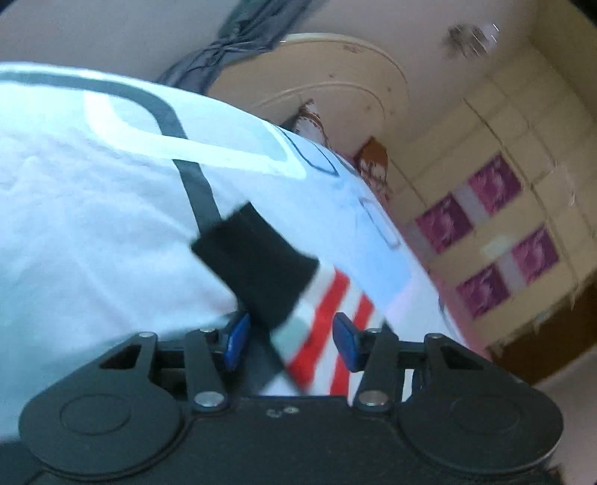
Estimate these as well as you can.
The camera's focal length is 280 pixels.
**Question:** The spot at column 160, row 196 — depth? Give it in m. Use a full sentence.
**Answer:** The spot at column 160, row 196 lies at roughly 0.129 m from the camera.

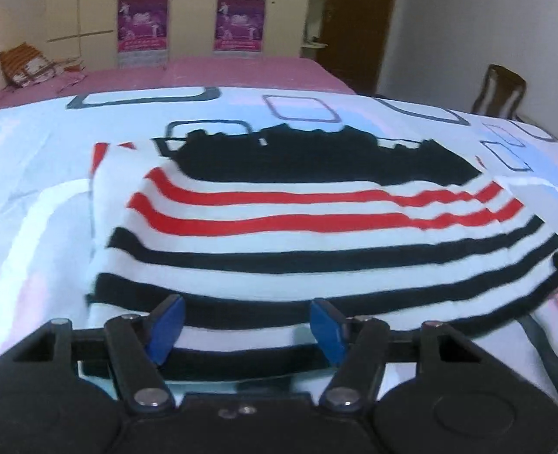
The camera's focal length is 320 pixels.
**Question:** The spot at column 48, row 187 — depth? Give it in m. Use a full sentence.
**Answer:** The spot at column 48, row 187 lies at roughly 0.244 m from the camera.

